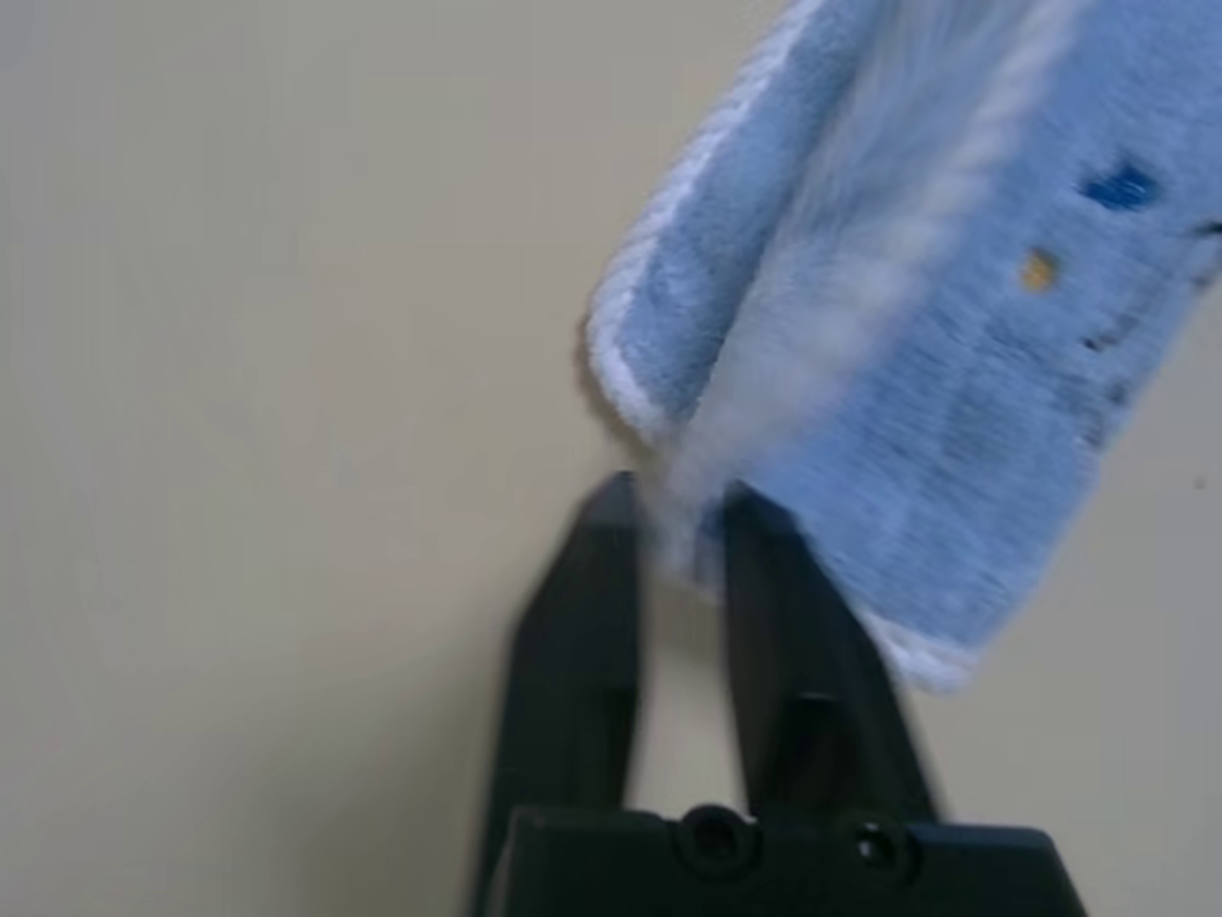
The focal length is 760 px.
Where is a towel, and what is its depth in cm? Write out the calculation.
Position in the image: (1007, 262)
Edge pixels: (691, 141), (1139, 396)
Span in pixels = √((1139 - 691)² + (396 - 141)²) = 515 px
Actual span ≈ 10.2 cm
Distance from the camera = focal length × actual span / span in pixels = 760 × 10.2 / 515 = 15.1 cm
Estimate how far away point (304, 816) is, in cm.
19.5
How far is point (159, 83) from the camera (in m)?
0.208
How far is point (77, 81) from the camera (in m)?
0.214
